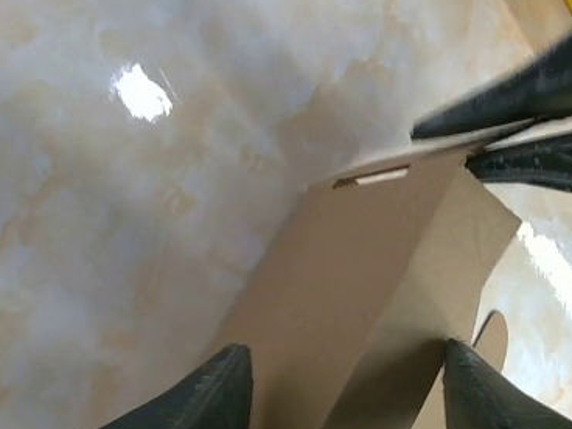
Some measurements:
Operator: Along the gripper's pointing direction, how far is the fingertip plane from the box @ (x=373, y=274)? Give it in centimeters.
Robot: about 1.4 cm
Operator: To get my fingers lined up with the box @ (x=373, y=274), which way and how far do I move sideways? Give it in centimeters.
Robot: 0.7 cm to the right
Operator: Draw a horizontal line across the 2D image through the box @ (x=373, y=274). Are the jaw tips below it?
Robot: yes
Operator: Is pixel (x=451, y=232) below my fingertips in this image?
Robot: no
